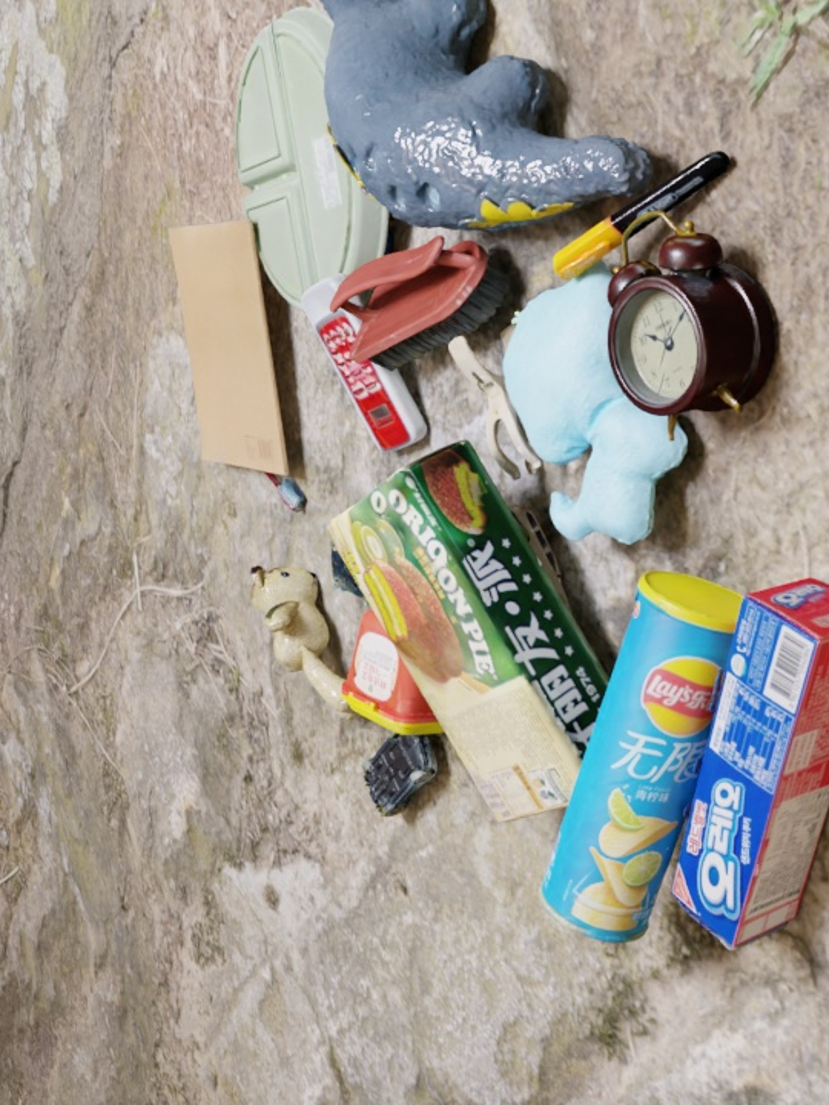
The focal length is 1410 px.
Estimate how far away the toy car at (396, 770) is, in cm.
112.3
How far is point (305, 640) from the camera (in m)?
1.16
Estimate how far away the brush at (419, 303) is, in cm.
94.7
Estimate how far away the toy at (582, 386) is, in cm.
84.8
